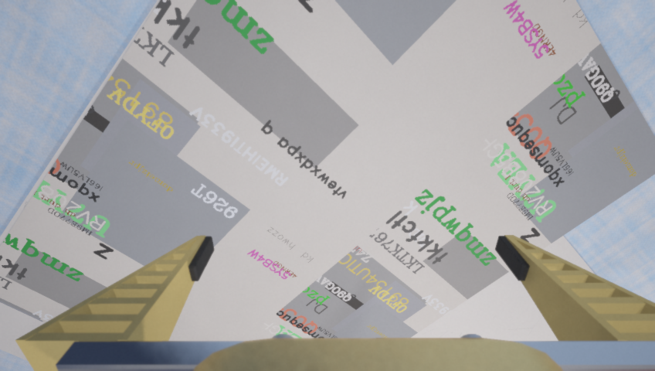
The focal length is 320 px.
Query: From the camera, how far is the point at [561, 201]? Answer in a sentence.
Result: I'd estimate 0.162 m.
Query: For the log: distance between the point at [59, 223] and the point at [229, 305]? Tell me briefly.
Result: roughly 0.095 m
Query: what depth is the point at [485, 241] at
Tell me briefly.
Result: Roughly 0.172 m from the viewpoint.
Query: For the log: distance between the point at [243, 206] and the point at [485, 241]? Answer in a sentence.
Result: I get 0.127 m.
